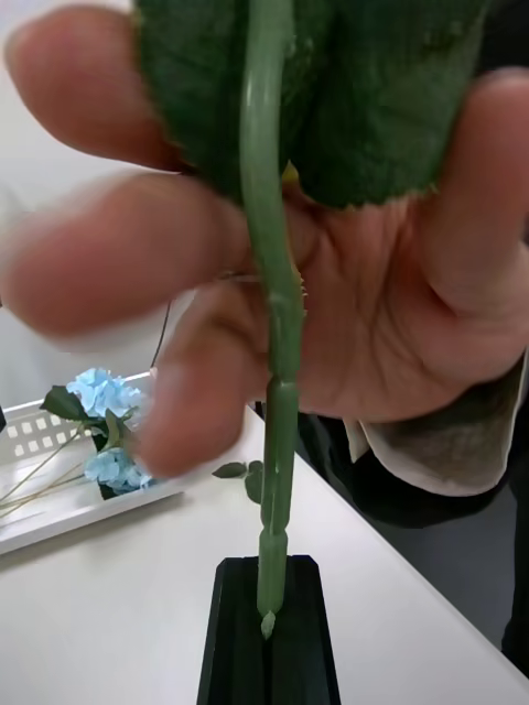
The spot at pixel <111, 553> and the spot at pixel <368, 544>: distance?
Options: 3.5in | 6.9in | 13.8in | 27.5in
13.8in
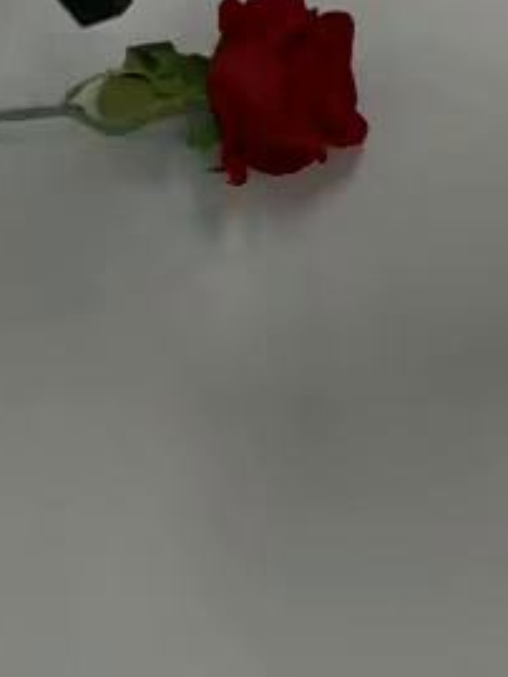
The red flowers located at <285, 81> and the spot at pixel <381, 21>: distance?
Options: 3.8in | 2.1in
3.8in
